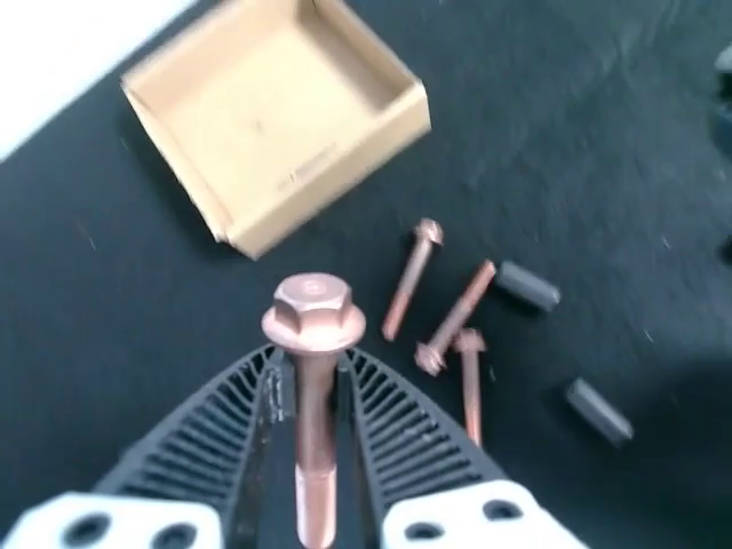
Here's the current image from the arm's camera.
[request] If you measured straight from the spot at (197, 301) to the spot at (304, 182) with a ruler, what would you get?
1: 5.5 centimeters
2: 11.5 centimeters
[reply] 2
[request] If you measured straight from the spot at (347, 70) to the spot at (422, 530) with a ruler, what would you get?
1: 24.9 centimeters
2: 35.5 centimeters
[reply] 2
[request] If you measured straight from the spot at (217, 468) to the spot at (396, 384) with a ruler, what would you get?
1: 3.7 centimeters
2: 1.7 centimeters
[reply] 1
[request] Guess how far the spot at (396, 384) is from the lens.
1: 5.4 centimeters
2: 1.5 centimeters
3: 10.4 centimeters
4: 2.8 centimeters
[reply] 3
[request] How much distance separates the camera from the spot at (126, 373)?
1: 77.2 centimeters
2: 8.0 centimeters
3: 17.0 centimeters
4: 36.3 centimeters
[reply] 4
